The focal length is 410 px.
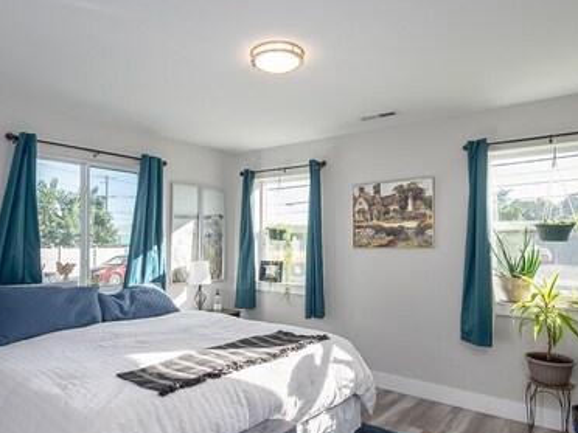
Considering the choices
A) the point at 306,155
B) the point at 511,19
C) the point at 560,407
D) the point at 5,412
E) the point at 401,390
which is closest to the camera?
the point at 5,412

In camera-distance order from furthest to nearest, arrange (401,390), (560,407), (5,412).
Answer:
1. (401,390)
2. (560,407)
3. (5,412)

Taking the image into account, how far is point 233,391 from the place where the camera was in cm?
199

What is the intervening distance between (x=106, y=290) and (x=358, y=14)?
3.17 meters

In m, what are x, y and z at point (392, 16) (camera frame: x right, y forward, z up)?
(0.52, 2.18, 1.00)

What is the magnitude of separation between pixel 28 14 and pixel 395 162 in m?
3.14

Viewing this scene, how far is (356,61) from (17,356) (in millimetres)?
2728

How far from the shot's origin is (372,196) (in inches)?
166

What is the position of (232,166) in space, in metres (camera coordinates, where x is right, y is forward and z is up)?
(-0.73, 5.27, 0.62)

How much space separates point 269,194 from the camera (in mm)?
5063

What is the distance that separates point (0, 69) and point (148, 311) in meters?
2.10

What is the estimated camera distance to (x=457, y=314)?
12.0 feet

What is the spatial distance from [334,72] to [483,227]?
1786 millimetres

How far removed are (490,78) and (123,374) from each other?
2994mm

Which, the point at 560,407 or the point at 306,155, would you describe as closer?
the point at 560,407

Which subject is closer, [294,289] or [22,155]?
[22,155]

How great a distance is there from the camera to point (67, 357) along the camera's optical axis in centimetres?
230

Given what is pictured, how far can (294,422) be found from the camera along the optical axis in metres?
2.28

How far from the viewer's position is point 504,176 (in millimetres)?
3643

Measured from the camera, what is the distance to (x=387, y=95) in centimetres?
330

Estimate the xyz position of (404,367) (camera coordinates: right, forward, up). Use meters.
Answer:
(1.10, 3.92, -1.46)

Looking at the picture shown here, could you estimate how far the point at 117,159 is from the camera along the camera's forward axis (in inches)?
158

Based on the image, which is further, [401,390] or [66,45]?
[401,390]
